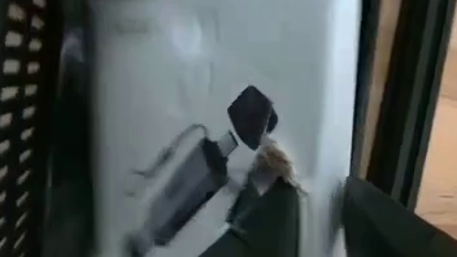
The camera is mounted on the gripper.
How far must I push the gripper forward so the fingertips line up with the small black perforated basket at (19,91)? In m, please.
0.023 m

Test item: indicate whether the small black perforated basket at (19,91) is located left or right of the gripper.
Left

